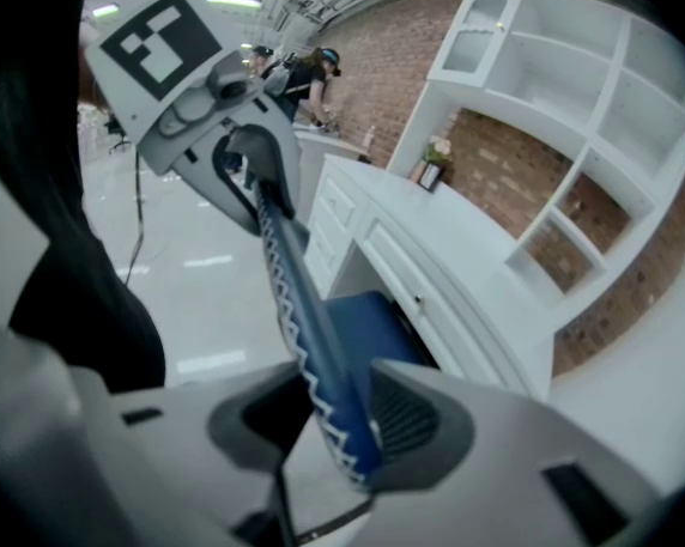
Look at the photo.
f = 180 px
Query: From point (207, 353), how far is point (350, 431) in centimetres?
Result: 90.1 cm
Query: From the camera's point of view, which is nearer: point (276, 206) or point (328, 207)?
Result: point (276, 206)
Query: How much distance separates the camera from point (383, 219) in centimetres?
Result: 45.9 cm
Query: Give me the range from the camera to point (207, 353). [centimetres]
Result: 65.9 cm
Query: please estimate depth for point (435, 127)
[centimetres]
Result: 71.4 cm
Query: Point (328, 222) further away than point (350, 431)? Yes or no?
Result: yes
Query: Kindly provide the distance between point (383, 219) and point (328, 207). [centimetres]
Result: 34.0 cm
